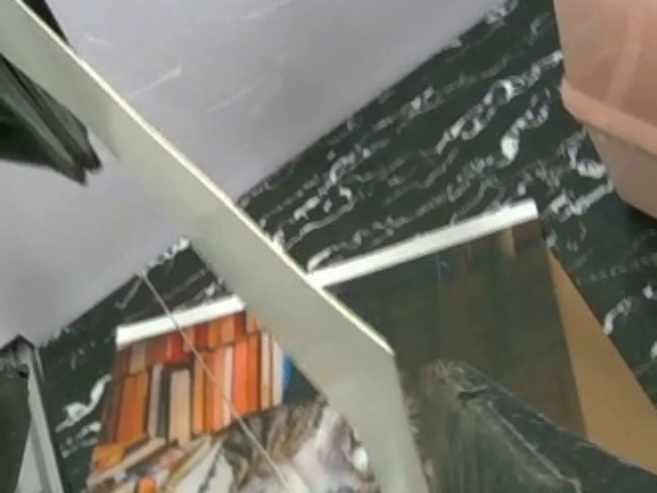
From where this photo was taken, how far away is the point at [316, 0]?
Answer:
approx. 32.2 inches
What is the distance between the camera and the point at [28, 171]?
Answer:
approx. 30.6 inches
Tell me the distance from the viewpoint to the point at [96, 442].
Answer:
approx. 28.5 inches
